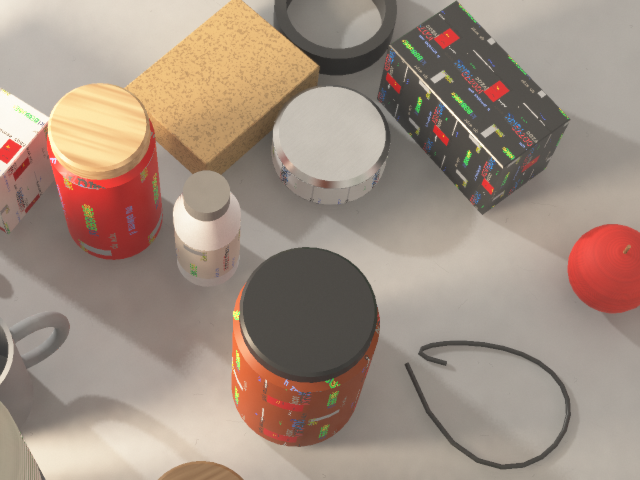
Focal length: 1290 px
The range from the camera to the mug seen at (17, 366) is 0.80 m.
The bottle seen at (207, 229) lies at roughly 0.83 m from the camera.
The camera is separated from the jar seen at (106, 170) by 0.78 m.
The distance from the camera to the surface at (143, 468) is 0.85 m.
